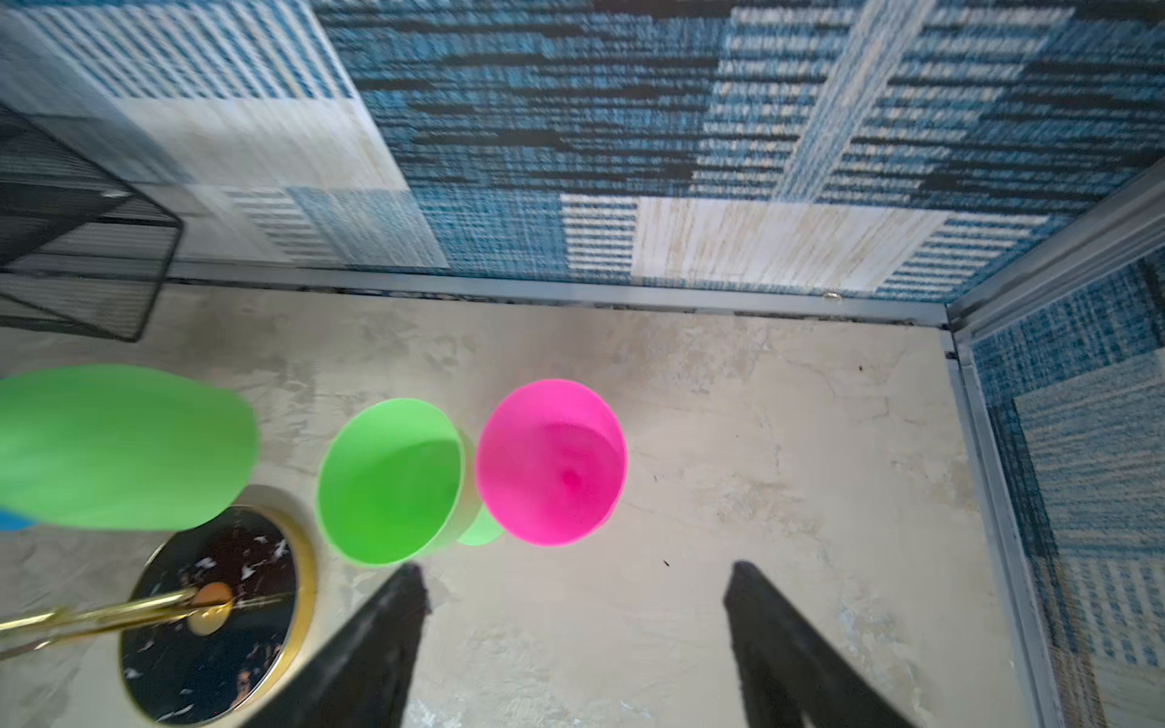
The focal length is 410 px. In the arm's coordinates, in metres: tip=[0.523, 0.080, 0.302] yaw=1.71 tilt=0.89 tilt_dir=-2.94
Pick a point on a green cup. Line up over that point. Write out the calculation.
Green cup: pixel (398, 502)
Where the gripper would land: (594, 565)
Error right in the picture ~ -0.126 m
Error up in the picture ~ 0.039 m
Picture right, in the arm's axes = (cos(yaw), sin(yaw)) = (cos(1.71), sin(1.71)) = (-0.139, 0.990)
Picture up, in the arm's axes = (-sin(yaw), cos(yaw)) = (-0.990, -0.139)
Move = error right * picture right + error up * picture up = -0.126 * (-0.139, 0.990) + 0.039 * (-0.990, -0.139) = (-0.021, -0.130) m
New position = tip + move = (0.523, 0.080) + (-0.021, -0.130) = (0.502, -0.050) m
Distance to move = sqrt((-0.021)**2 + (-0.130)**2) = 0.132 m
Already lined up (within 0.02 m)? 0.132 >= 0.02, so no
